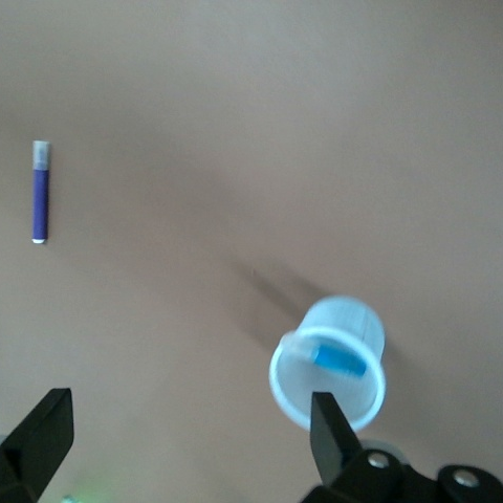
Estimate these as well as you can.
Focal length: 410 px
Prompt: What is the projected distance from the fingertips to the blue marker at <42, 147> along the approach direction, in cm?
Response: approximately 36.1 centimetres

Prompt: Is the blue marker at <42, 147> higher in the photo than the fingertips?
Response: yes

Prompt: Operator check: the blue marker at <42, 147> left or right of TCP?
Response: left

